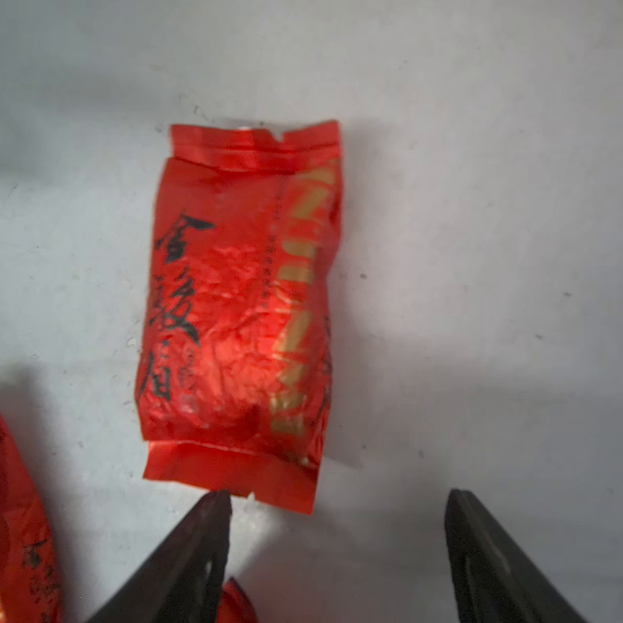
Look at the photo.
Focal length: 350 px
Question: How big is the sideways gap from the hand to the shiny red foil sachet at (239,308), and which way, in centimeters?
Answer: left by 2.4 cm

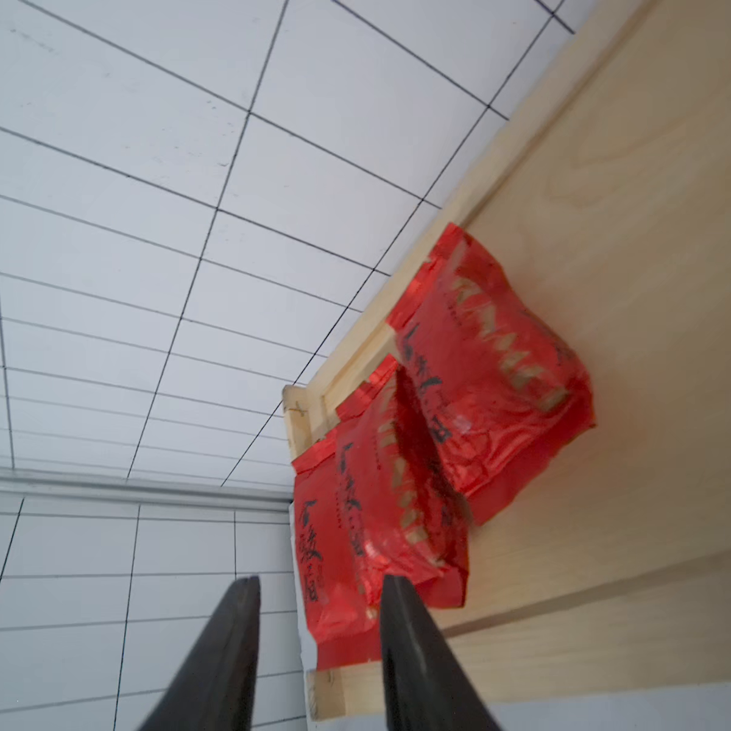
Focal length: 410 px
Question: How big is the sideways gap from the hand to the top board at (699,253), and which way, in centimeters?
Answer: right by 10.2 cm

